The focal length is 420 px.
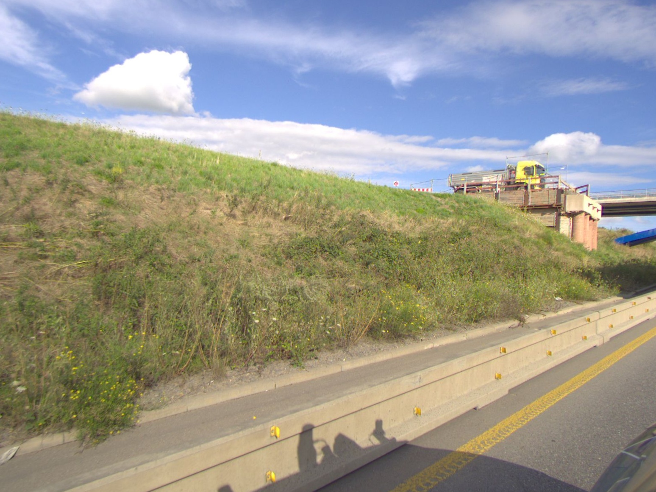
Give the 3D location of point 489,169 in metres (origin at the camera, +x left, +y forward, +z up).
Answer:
(-15.28, 41.39, 7.00)

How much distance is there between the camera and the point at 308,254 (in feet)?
40.1

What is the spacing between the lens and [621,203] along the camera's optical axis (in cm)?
5808

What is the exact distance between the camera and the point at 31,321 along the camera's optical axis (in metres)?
5.05

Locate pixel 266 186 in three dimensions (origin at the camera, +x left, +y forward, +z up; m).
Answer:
(2.71, 18.24, 2.52)

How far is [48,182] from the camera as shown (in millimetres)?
10577

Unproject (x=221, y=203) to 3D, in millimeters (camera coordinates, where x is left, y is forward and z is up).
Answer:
(3537, 13741, 1374)

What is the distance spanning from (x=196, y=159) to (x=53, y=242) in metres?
10.5

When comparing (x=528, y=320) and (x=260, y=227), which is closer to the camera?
(x=528, y=320)

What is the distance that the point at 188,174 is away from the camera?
15.6 metres

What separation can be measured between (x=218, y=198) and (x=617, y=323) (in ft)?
36.7

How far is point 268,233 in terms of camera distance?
13.3m

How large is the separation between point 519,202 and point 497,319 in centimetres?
3245

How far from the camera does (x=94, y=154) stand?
13.5m

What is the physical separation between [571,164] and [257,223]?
122 feet

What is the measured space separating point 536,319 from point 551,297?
2.51 meters

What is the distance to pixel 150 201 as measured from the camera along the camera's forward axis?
40.0ft

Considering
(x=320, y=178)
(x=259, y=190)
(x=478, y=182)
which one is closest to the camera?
(x=259, y=190)

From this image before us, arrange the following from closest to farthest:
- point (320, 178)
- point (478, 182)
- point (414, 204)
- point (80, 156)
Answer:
1. point (80, 156)
2. point (320, 178)
3. point (414, 204)
4. point (478, 182)

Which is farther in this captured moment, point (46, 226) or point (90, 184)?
point (90, 184)

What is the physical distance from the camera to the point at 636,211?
201 ft

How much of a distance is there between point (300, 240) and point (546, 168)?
103 ft
